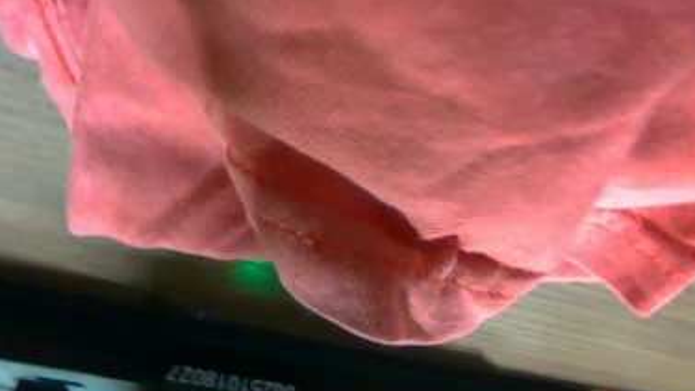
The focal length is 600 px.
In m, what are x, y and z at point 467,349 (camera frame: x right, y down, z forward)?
(0.048, 0.060, 0.231)

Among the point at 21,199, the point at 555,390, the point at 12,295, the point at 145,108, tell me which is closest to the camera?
the point at 145,108

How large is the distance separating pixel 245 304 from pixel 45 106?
102 millimetres

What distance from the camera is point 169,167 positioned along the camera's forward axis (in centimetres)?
12.2

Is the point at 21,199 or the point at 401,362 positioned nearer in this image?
the point at 21,199

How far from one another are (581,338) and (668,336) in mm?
30

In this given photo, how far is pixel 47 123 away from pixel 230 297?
0.301ft

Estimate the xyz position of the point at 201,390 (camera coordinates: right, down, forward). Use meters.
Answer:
(-0.051, 0.069, 0.219)

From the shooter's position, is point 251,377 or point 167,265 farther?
point 251,377

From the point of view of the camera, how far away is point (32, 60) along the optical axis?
131 mm

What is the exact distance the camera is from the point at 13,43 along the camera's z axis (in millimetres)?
113

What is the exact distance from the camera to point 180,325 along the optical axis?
23.1 centimetres

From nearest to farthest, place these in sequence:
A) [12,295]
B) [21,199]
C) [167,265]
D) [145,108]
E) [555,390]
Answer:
[145,108], [21,199], [167,265], [12,295], [555,390]

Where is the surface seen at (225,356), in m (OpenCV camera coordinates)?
(-0.044, 0.060, 0.227)

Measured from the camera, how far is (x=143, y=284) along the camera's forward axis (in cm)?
21.6

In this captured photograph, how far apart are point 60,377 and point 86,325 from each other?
19mm

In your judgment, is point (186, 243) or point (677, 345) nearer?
point (186, 243)

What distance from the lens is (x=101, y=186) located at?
12.3cm

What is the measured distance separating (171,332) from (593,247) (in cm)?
15.9

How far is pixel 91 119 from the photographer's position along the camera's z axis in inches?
4.53

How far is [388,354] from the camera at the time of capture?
0.24m

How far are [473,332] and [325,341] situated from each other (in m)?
0.06

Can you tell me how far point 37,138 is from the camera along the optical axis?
153mm
